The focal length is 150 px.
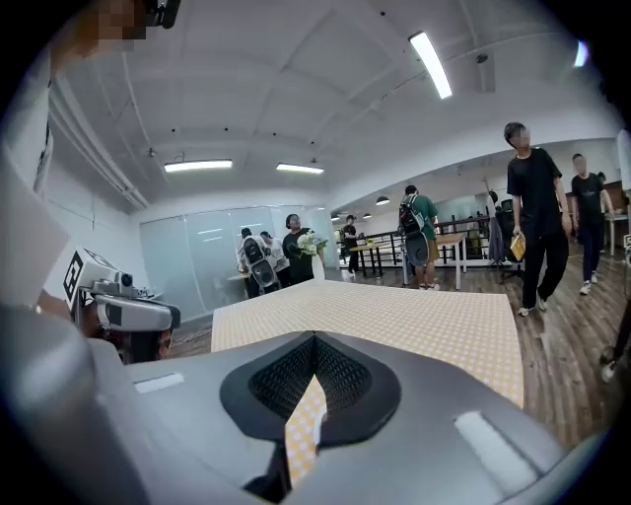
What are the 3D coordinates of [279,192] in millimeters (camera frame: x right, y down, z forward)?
(-1025, -1767, 4000)

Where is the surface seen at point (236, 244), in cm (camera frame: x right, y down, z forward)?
(-188.8, -25.6, 329.9)

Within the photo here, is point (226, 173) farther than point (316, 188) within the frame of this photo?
No

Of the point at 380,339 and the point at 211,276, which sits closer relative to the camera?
the point at 380,339

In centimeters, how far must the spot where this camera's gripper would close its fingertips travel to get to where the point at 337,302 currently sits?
60.5

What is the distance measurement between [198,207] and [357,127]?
4.191 m

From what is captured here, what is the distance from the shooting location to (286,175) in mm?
4121

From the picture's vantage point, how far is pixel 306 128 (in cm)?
277.9

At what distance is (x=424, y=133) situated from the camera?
2.201 m

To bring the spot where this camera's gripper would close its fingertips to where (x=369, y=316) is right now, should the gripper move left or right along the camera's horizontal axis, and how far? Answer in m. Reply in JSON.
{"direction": "right", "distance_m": 0.197}

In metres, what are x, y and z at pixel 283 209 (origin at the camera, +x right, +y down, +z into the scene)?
(-0.907, -1.281, 4.065)

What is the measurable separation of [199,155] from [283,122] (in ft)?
6.422

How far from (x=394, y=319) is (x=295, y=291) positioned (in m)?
0.688

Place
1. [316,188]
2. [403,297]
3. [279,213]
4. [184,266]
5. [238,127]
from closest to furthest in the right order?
[403,297]
[238,127]
[184,266]
[279,213]
[316,188]

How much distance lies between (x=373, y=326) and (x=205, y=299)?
364.4 centimetres

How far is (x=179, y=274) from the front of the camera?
2546mm

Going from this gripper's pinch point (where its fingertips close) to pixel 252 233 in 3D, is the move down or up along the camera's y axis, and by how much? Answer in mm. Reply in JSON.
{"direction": "up", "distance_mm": 594}

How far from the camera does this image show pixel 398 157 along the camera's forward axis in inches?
111.40

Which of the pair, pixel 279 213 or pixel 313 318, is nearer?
pixel 313 318

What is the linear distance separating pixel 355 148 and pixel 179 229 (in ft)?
15.932

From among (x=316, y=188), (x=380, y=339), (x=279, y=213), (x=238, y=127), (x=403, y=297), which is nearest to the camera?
(x=380, y=339)

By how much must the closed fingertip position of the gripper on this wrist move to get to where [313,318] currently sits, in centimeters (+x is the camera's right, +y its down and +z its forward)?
(-0.3, 19.8, 46.0)

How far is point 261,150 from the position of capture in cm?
303.5

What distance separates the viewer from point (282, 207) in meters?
4.041

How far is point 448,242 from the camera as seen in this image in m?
1.629

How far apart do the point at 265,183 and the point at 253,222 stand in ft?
3.825

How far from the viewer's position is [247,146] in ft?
8.425
